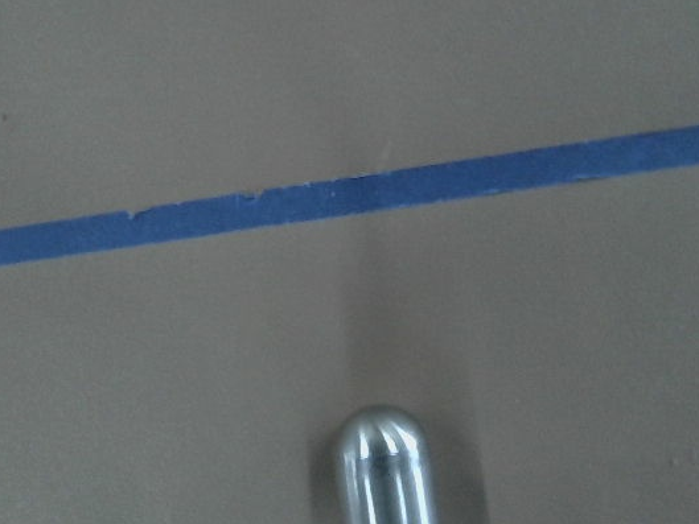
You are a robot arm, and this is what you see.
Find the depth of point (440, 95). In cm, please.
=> 16.0 centimeters
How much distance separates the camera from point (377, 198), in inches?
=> 6.4 inches
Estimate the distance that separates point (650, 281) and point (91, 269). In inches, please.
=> 5.9 inches
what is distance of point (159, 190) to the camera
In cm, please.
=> 16.6 centimeters
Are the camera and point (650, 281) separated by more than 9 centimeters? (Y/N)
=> Y
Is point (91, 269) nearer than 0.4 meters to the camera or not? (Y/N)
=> Y
